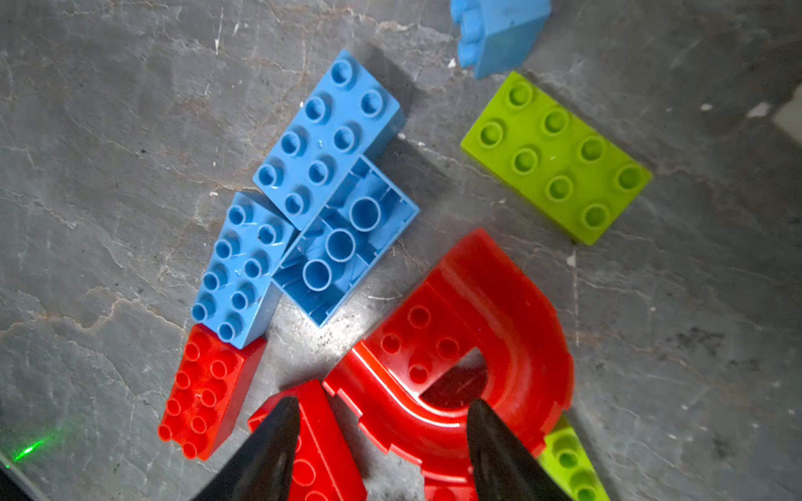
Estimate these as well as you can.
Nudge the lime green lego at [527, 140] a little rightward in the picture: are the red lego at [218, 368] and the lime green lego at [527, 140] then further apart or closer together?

further apart

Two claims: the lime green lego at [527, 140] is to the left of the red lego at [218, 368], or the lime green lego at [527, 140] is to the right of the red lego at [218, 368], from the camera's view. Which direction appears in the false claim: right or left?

left

